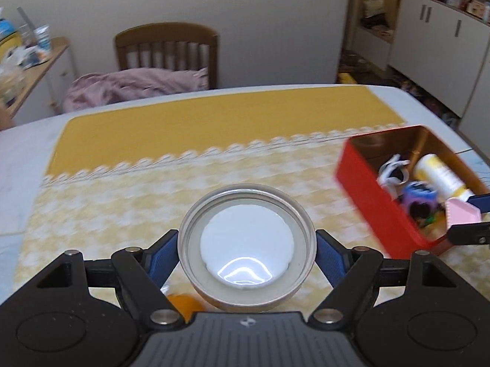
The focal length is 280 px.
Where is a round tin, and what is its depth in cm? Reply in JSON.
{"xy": [230, 298], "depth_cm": 12.4}
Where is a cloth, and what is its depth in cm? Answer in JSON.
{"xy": [93, 90], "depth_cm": 80.6}
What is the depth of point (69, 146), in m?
0.42
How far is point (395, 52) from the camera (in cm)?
223.9
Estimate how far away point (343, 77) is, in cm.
166.6
